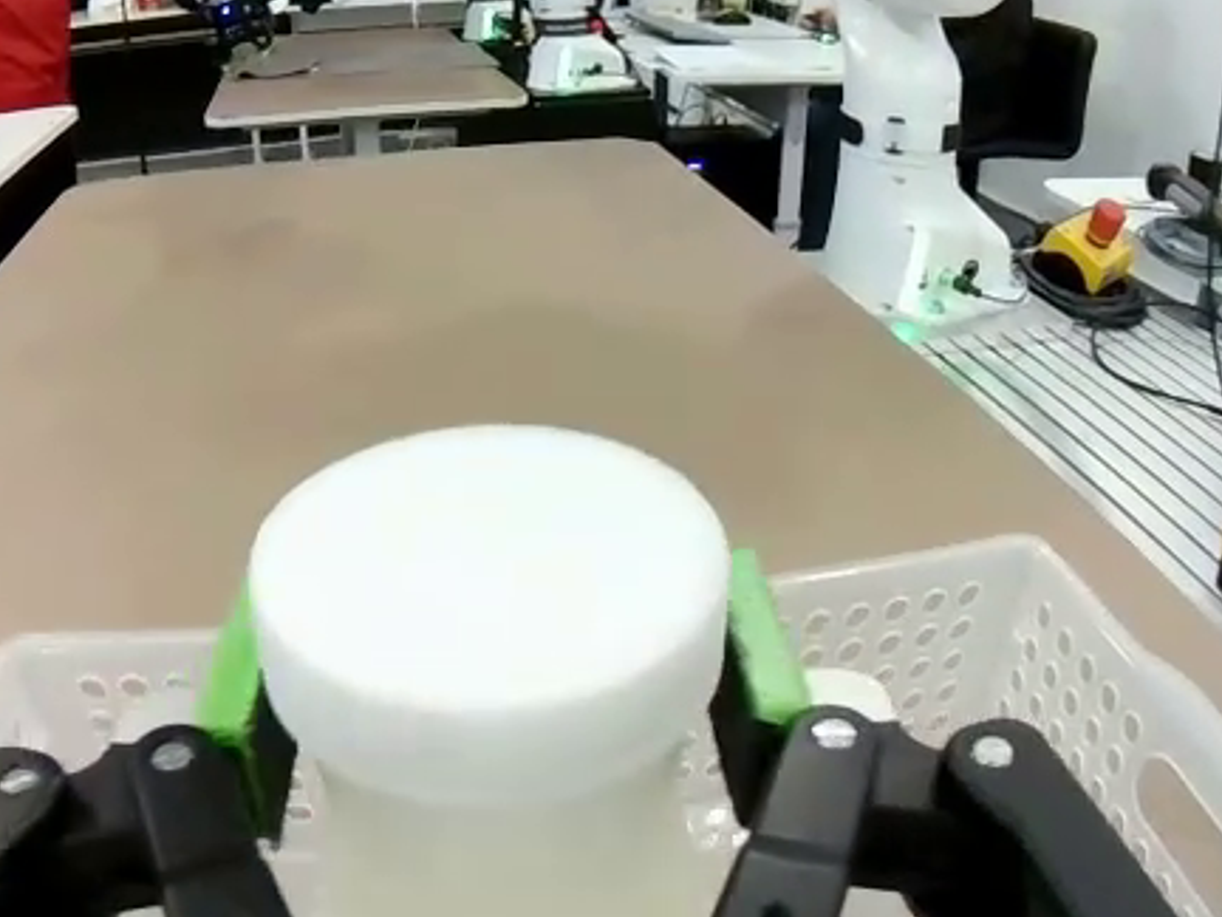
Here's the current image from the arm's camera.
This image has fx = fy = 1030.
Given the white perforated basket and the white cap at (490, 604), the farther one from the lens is the white perforated basket.
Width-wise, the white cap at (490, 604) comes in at 48mm.
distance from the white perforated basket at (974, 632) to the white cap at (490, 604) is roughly 218mm
